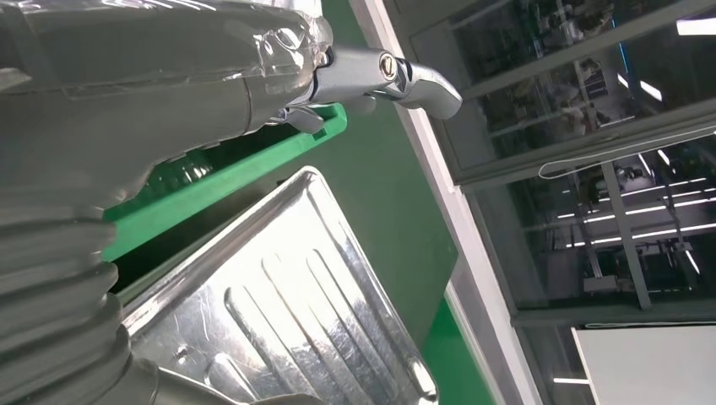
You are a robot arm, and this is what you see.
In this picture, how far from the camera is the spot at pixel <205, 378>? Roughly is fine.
~210 mm
